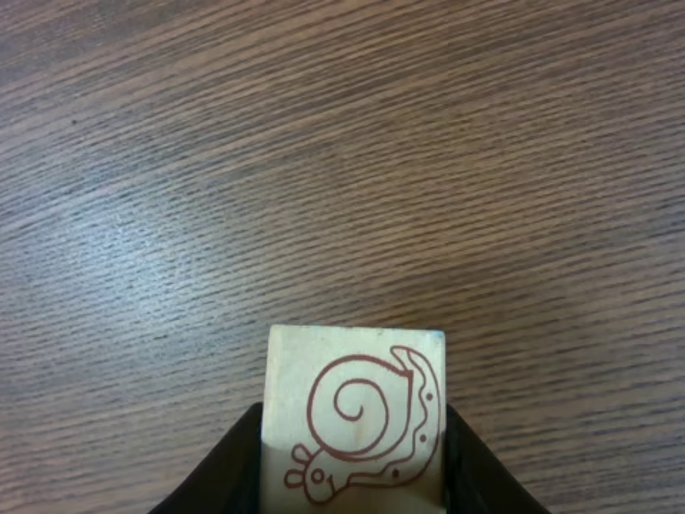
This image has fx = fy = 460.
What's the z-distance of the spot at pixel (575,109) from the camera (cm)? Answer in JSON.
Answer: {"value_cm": 12.8}
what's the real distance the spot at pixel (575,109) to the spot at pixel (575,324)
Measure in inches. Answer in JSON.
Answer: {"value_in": 2.4}
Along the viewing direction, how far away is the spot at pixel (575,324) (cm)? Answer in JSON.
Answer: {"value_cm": 12.9}
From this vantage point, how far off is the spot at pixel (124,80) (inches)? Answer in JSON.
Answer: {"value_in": 5.9}
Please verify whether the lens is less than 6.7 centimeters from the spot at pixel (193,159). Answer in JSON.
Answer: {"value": false}
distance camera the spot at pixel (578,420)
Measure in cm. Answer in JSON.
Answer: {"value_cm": 13.0}
